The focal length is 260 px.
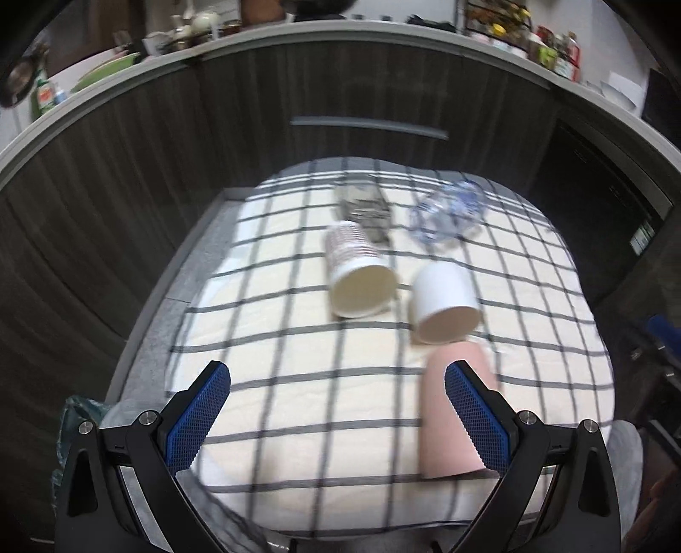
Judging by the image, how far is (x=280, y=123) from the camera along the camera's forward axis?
87.1 cm

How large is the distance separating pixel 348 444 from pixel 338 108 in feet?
3.274

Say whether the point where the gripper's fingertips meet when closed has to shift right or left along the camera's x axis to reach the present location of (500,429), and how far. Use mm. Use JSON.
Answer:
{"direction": "right", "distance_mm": 51}

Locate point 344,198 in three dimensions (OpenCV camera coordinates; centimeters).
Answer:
(1.0, -14.5, 40.0)

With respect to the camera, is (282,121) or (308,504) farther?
(282,121)

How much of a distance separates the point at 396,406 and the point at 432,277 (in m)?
0.127

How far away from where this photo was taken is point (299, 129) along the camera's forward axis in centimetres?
88.8

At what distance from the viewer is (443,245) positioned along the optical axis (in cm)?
35.0

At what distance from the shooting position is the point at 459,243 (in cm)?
35.2

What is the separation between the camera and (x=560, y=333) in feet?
0.841

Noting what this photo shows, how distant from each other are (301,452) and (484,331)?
9.21 inches

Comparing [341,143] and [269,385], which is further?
[341,143]

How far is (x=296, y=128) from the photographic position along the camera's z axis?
0.882 m

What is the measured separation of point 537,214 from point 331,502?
0.592m

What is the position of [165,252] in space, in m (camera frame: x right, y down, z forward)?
(-0.661, -0.140, 0.838)

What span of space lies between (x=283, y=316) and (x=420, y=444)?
192mm

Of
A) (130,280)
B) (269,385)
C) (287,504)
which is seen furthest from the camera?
(130,280)

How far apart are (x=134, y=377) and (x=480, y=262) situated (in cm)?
104.9

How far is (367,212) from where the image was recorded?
0.310 m

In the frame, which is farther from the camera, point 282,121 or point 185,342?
point 282,121

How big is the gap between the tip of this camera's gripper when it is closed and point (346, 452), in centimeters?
12.7

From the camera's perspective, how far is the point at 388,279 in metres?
0.248

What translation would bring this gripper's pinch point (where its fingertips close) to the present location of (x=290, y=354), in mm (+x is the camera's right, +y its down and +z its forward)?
(-47, 31, 123)

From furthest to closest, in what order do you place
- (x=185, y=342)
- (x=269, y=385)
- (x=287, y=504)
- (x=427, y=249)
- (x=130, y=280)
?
(x=130, y=280) → (x=427, y=249) → (x=185, y=342) → (x=269, y=385) → (x=287, y=504)

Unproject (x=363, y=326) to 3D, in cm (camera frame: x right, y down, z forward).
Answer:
(2.8, 4.1, 27.4)

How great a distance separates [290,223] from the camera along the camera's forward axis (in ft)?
1.219

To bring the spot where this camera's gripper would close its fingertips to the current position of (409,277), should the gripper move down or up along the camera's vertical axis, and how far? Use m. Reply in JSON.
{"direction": "up", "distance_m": 0.048}
